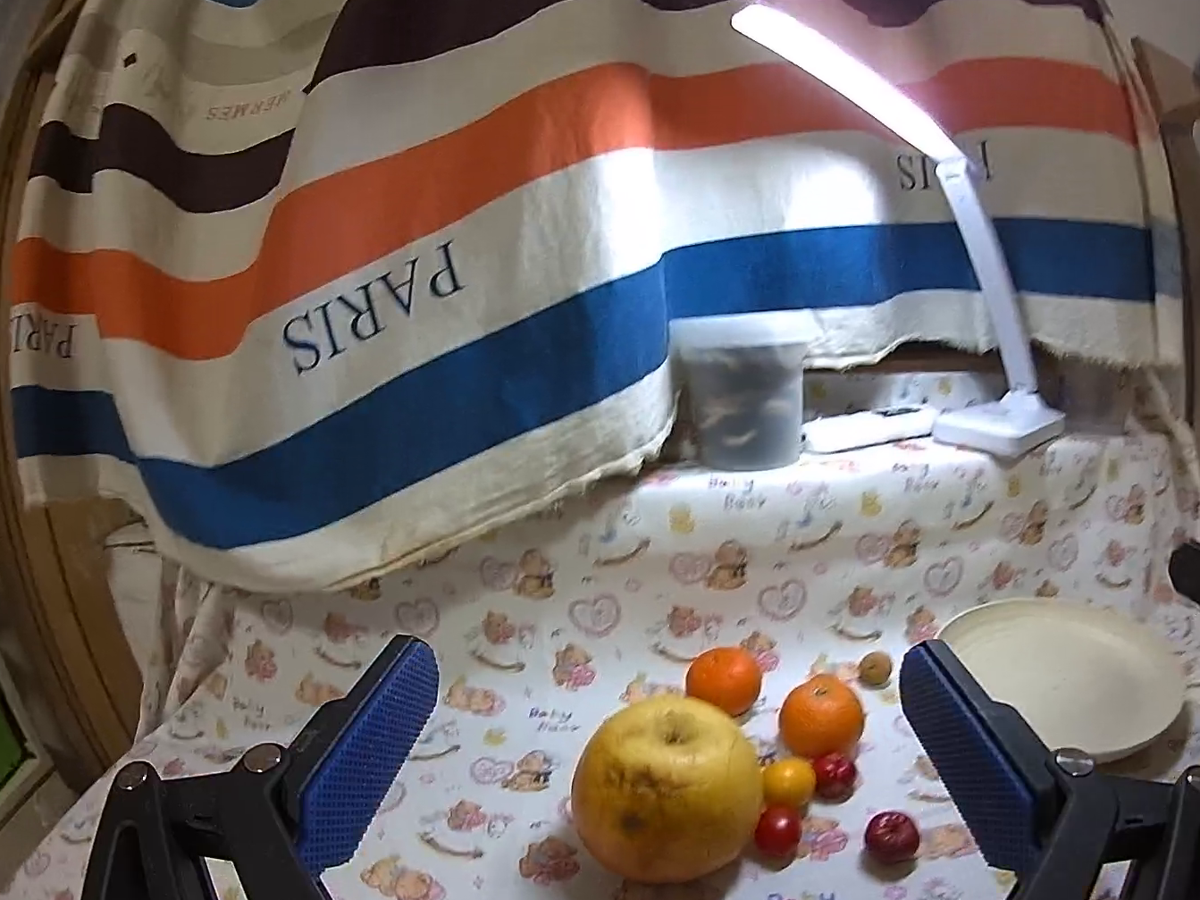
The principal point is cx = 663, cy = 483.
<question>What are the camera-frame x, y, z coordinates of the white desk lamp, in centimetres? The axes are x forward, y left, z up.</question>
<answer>37.3, -26.4, 4.7</answer>
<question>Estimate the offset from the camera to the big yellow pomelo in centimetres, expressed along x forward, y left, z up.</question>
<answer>19.1, -0.1, -12.1</answer>
